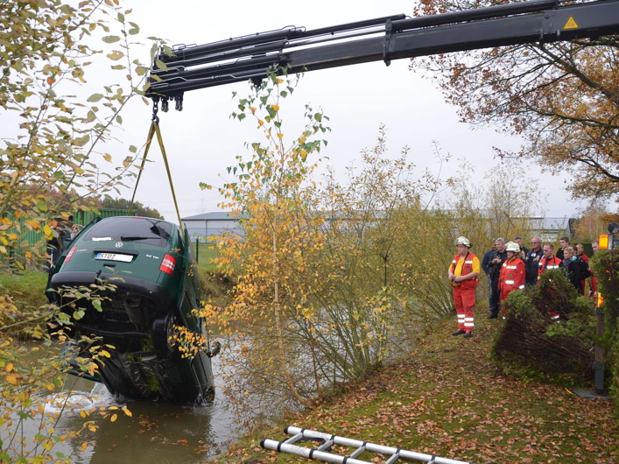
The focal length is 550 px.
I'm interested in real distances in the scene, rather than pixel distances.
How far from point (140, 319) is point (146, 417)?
6.66 feet

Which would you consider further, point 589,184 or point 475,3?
point 589,184

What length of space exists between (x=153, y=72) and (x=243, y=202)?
2.56 metres

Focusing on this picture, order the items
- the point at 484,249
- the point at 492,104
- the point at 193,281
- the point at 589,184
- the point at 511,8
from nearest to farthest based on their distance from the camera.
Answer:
the point at 511,8
the point at 193,281
the point at 492,104
the point at 484,249
the point at 589,184

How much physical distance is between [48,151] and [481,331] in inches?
367

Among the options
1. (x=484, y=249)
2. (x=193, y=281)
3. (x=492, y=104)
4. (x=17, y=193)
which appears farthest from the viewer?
(x=484, y=249)

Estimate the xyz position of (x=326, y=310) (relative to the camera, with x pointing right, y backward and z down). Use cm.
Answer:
(23, -764, 110)

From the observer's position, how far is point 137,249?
649 cm

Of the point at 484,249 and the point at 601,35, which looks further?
the point at 484,249

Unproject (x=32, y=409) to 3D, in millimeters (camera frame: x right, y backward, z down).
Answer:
(-1847, -3652, 1184)

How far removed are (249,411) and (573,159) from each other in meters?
15.6

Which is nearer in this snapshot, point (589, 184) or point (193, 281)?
point (193, 281)

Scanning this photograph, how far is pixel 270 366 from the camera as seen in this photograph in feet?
23.4

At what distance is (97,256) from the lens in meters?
6.38

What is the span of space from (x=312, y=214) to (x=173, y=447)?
347 centimetres

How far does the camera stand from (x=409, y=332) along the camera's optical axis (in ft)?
36.3

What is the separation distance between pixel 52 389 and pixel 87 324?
335 centimetres

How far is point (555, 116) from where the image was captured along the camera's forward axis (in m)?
13.3

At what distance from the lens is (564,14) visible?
6.35 metres

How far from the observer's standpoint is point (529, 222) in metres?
17.7

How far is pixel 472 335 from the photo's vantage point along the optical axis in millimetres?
10325

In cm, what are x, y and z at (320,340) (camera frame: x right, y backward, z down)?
(16, -789, 157)

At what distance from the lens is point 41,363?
3.44m
